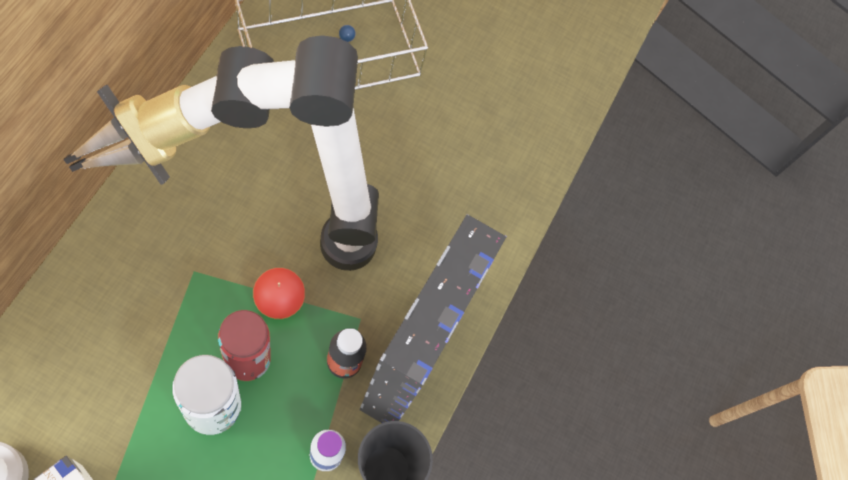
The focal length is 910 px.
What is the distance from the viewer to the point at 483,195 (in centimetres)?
135.5

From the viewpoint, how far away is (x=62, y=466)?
3.426 ft

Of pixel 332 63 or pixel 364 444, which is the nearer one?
pixel 332 63

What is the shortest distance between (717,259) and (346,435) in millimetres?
1549

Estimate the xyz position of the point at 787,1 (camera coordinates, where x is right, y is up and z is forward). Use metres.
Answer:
(1.127, 0.739, 2.810)

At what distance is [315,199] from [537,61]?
0.433 m

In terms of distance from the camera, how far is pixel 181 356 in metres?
1.203

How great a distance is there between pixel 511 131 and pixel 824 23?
184.8 centimetres

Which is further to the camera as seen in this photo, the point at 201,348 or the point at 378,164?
the point at 378,164

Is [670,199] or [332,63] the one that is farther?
[670,199]

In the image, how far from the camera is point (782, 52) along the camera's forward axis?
7.693ft

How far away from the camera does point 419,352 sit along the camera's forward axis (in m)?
0.963

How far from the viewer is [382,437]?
1.152 m

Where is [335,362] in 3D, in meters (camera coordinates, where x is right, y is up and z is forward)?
(-0.113, -0.157, 1.162)

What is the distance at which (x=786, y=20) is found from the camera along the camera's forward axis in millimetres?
2782

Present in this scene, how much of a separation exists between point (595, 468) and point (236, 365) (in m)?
1.310

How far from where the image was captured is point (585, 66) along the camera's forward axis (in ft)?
4.811

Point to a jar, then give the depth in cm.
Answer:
[245,344], 108.5 cm
